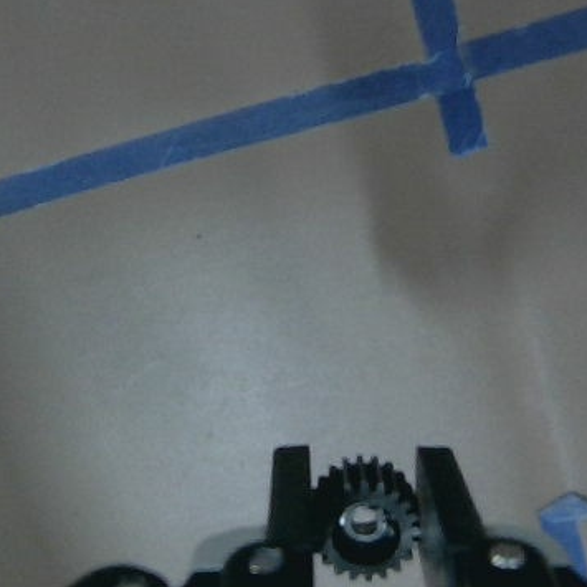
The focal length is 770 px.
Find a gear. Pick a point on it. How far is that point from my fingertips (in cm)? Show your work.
Where the fingertips would meet: at (362, 495), depth ≈ 16.0 cm
Gear: at (366, 500), depth ≈ 14.7 cm
Forward = object depth - fingertip depth = 14.7 - 16.0 = -1.3 cm
Right of the fingertips ≈ 0.0 cm
Down from the fingertips ≈ -0.4 cm
Straight-line distance = √(forward² + right² + down²) = √((-1.3)² + 0.0² + (-0.4)²) = 1.4 cm
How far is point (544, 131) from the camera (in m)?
0.194
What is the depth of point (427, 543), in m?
0.118
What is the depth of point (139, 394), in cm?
22.6
